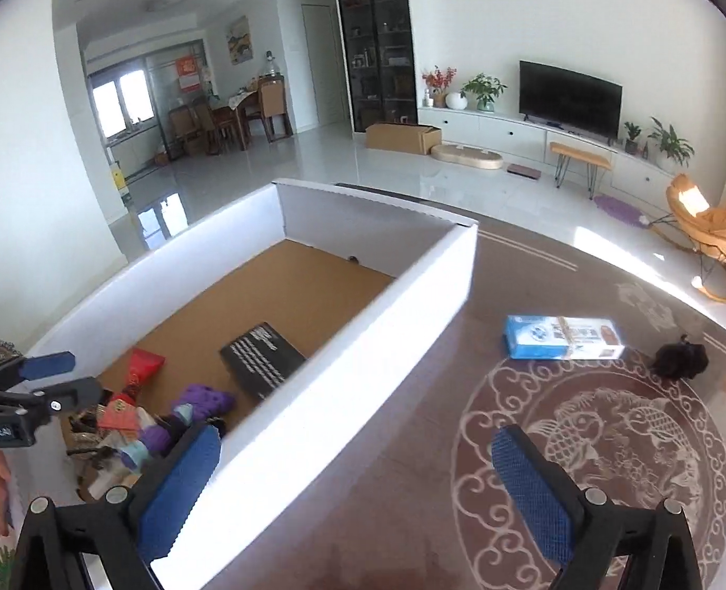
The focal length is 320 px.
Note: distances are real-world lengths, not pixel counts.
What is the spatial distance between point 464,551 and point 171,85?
5957 millimetres

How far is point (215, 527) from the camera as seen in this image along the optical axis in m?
0.137

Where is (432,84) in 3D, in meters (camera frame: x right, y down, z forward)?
(0.654, -1.990, 2.524)

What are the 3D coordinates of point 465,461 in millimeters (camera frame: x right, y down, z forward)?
(78, 121, 208)

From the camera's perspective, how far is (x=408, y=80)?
2573mm

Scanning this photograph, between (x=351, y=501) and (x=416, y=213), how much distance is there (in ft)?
0.887

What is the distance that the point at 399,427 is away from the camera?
0.236 metres

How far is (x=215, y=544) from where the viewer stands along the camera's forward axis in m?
0.139

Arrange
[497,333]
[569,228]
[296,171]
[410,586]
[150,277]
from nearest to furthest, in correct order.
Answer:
1. [410,586]
2. [497,333]
3. [150,277]
4. [569,228]
5. [296,171]

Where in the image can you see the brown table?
[400,522]

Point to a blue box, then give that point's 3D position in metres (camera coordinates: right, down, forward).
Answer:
[562,337], at (0.190, 0.035, 0.265)

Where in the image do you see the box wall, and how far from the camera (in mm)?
(375, 328), 202 mm

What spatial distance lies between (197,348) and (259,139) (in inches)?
174.46

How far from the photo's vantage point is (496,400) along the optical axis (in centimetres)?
24.7

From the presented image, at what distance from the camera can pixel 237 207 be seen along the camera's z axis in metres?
0.420

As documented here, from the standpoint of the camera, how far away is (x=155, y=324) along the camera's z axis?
1.206ft

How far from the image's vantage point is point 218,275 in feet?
1.412

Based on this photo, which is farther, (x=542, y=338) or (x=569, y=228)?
(x=569, y=228)

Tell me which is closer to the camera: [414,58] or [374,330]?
[374,330]

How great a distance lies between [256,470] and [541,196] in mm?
2255
